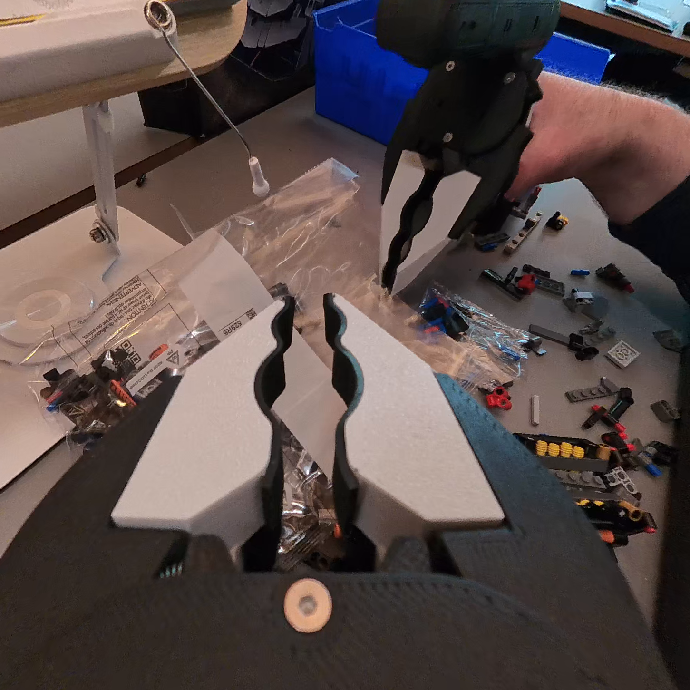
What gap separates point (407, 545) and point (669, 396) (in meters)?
0.357

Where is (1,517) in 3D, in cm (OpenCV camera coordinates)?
(-18.4, 9.2, 18.9)

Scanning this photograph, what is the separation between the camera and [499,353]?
1.026ft

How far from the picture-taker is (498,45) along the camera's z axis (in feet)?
0.668

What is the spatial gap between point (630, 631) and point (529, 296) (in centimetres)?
34.3

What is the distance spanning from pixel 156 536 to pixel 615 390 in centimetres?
34.1

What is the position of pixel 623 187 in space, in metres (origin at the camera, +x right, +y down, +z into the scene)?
(0.204, -0.118, 0.306)

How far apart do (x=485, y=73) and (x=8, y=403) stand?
35.3 cm

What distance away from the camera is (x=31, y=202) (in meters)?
0.318

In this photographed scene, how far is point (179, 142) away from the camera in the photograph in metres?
0.409

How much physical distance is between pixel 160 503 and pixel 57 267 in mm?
303

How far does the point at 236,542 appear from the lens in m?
0.072

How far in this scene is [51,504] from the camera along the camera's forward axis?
61 millimetres

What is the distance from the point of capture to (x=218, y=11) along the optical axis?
19.3cm

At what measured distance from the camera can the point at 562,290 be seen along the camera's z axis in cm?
36.9

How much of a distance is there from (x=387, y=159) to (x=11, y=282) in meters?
0.296

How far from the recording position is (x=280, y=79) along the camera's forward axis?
478 millimetres

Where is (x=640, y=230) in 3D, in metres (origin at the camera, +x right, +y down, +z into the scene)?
(0.229, -0.090, 0.325)
